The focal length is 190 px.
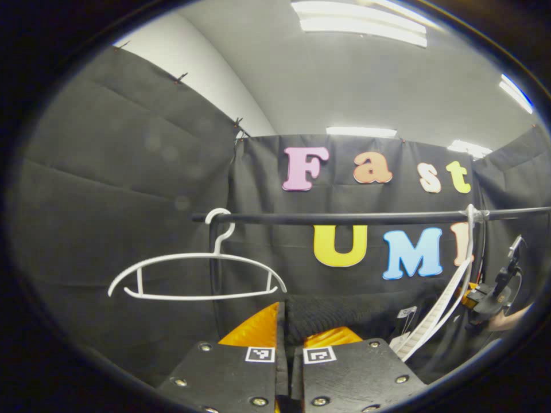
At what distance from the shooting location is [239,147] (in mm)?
1204

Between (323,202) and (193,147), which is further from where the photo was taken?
(323,202)

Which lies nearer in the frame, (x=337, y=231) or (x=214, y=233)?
(x=214, y=233)

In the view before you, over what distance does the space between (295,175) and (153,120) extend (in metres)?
0.861

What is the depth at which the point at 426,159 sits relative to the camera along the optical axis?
2.967 ft

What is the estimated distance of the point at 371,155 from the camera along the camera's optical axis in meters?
1.038

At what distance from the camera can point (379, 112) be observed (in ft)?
6.772

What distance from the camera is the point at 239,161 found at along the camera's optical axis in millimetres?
1155

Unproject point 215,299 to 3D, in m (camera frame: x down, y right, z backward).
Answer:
(0.199, -0.117, -0.294)

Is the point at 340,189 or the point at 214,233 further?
the point at 340,189

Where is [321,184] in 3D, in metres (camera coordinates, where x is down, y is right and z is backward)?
(-0.149, 0.271, -1.044)

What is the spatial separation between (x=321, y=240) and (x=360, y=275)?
30.5 centimetres

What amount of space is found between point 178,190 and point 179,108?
1.649 feet

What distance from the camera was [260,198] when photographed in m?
1.079

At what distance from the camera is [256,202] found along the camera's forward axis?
42.19 inches

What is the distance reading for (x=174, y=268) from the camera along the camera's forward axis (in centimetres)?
64.6

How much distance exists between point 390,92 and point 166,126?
2574 millimetres
